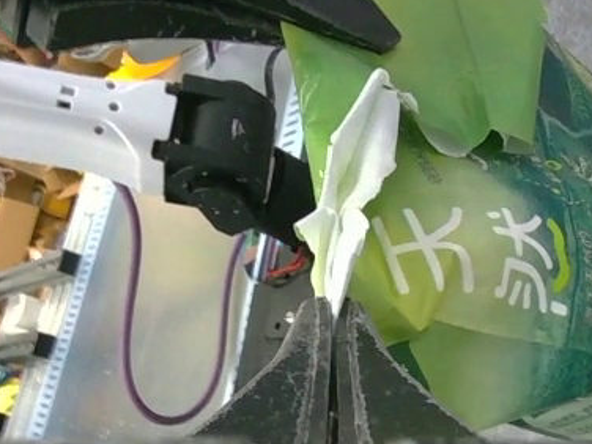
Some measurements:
The point at (540, 203) appears at a camera distance of 208 millimetres.
In this image, the depth of the point at (57, 197) is roughly 2959 millimetres.
Seen from the camera, of the point at (293, 254) and the point at (440, 188) the further one is the point at (293, 254).
Relative to the point at (345, 230), the point at (32, 192) is further back by 2728 millimetres.
Relative to the camera, the point at (427, 156) sits at a depth of 211 millimetres.
Between the point at (427, 156) and the point at (293, 254), the distance is 343 millimetres.
The actual distance between the point at (57, 197) and the point at (440, 188) is close to 2951 millimetres.
